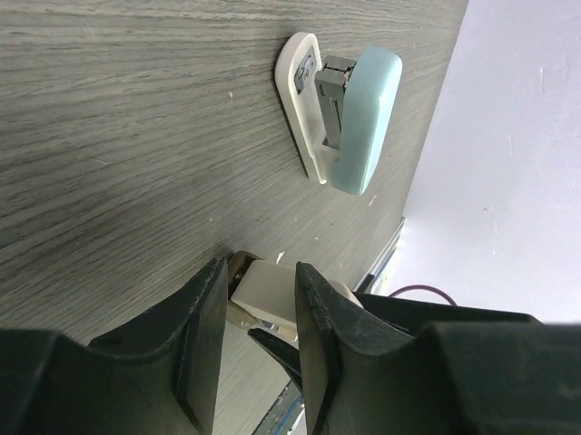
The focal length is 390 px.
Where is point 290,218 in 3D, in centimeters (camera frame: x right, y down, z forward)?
(-0.1, 0.1, 25.3)

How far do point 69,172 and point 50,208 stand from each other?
1.1 cm

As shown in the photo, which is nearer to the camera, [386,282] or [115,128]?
[115,128]

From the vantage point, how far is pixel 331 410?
0.204ft

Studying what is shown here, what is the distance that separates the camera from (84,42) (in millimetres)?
92

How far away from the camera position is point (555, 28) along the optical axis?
1.880ft

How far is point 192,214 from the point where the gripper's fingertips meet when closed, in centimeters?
3.5

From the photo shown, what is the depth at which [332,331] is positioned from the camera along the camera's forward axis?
0.08 m

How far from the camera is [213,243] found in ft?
0.58

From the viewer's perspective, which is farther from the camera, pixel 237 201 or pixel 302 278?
pixel 237 201

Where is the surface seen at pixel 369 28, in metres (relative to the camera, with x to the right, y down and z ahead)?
(0.052, -0.126, 0.264)

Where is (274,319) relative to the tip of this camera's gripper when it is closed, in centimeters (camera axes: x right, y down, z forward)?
(0.5, 2.7, 2.7)

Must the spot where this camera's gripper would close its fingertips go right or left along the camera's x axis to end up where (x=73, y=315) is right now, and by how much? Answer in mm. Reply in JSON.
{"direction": "left", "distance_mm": 56}

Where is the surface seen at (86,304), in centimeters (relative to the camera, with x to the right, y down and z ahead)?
(-6.5, 2.8, 12.0)

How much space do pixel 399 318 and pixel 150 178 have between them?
12.9 centimetres

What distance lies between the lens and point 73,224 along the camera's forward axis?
4.18 inches

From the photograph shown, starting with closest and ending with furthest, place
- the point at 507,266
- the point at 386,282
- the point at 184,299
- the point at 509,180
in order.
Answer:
the point at 184,299 < the point at 509,180 < the point at 507,266 < the point at 386,282

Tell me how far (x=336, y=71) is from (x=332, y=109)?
0.062ft

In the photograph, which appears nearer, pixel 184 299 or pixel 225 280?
pixel 184 299

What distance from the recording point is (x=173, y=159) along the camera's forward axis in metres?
0.14

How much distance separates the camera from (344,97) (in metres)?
0.17

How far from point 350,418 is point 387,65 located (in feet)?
0.45

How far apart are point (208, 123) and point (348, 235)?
0.952 ft

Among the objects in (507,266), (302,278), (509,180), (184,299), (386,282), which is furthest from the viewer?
(386,282)

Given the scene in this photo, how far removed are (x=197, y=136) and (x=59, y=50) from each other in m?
0.06

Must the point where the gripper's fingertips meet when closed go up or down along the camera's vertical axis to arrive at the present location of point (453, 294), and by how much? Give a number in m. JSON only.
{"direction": "down", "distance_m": 0.135}

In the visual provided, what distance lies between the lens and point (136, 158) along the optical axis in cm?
11.9
